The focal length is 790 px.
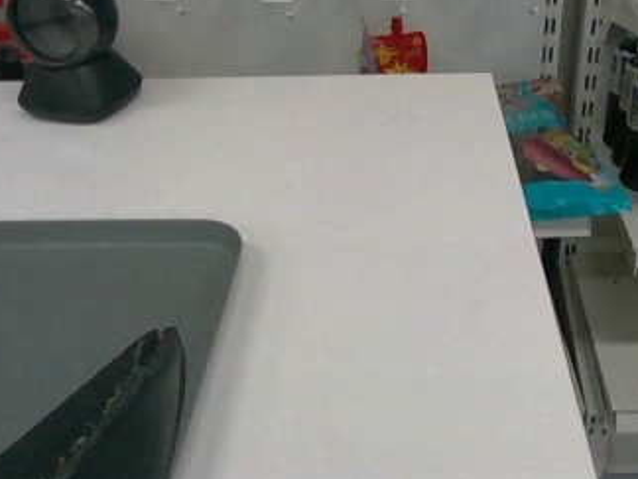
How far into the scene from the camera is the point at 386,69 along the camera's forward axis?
117.8 centimetres

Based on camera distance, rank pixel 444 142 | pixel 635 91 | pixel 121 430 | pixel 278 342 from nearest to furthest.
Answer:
pixel 121 430 < pixel 278 342 < pixel 444 142 < pixel 635 91

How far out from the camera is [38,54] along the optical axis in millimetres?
730

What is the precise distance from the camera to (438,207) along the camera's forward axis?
0.59 m

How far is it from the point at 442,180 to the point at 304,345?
20.9 centimetres

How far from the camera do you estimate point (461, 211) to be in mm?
582

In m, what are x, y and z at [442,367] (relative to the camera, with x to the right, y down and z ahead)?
(0.071, 0.073, 0.454)

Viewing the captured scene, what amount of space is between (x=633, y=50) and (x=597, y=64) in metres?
0.10

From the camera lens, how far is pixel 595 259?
55.03 inches

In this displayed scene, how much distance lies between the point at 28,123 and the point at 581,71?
839 mm

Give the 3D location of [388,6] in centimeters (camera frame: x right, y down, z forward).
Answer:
(10.7, -35.6, 118.8)

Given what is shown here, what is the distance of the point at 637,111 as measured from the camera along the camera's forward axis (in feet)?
3.49

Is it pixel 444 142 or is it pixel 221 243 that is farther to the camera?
pixel 444 142

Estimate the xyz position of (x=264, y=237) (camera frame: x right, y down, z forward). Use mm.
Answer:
(-36, -2, 572)

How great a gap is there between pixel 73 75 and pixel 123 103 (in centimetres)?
4.9

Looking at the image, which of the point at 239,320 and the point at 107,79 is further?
the point at 107,79

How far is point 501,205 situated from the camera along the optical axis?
587mm

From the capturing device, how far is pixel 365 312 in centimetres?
49.8

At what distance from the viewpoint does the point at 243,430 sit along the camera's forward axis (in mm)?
430

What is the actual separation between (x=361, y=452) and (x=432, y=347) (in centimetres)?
8.4

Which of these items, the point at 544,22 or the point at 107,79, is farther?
the point at 544,22

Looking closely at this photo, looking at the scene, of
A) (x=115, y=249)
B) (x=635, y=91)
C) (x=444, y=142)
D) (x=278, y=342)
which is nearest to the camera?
(x=278, y=342)
